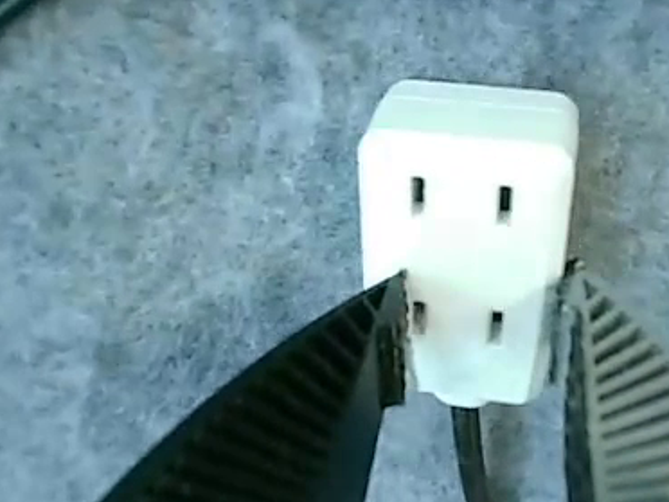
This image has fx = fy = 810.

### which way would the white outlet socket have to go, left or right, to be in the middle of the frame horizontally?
Left

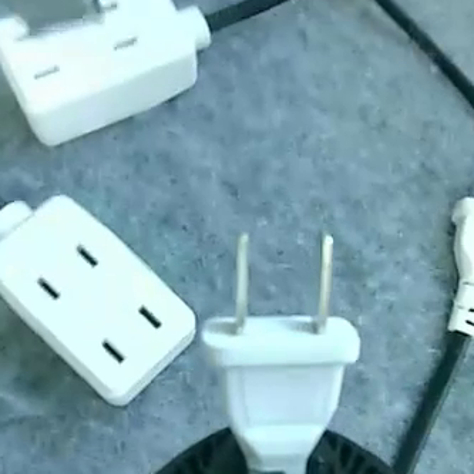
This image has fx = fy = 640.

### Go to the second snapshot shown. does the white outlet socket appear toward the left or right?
Left

